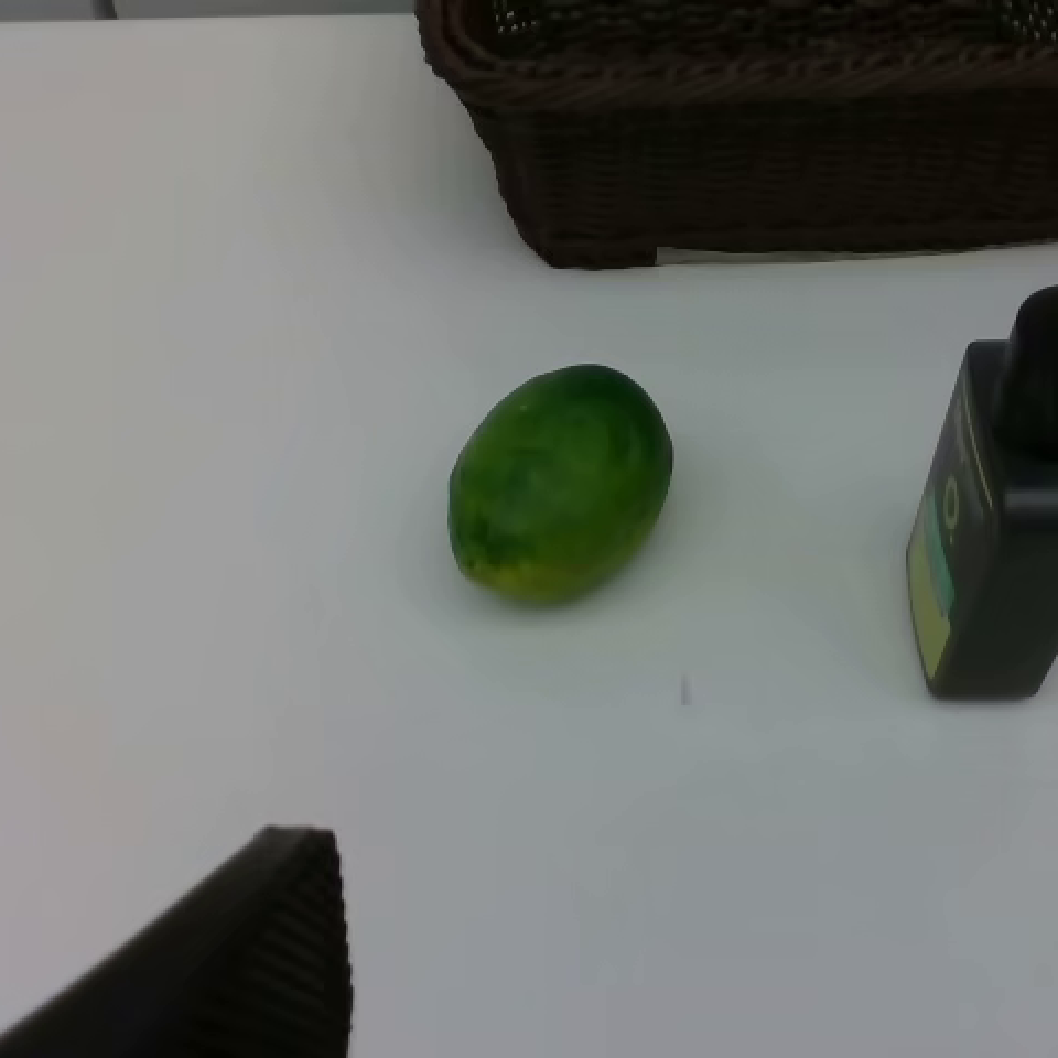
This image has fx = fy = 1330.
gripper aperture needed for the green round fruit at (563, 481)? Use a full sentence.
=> The width of the green round fruit at (563, 481) is 6.3 centimetres.
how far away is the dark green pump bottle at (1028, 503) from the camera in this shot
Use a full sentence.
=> The distance between the lens and the dark green pump bottle at (1028, 503) is 34.3 centimetres.
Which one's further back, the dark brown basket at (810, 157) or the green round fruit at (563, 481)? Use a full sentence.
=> Between the dark brown basket at (810, 157) and the green round fruit at (563, 481), the greater distance from the camera belongs to the dark brown basket.
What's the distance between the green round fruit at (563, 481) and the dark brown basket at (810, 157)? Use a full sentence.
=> The green round fruit at (563, 481) and the dark brown basket at (810, 157) are 17.2 centimetres apart.
